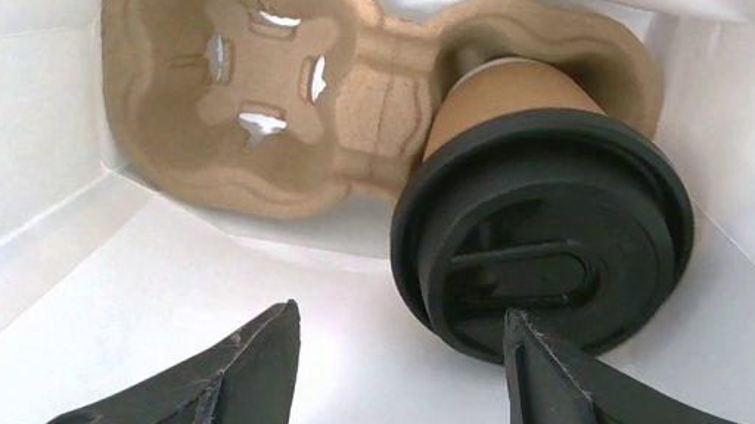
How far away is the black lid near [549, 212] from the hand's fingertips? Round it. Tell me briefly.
About 2 inches.
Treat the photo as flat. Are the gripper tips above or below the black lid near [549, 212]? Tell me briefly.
The gripper tips appear below the black lid near [549, 212] in the photo.
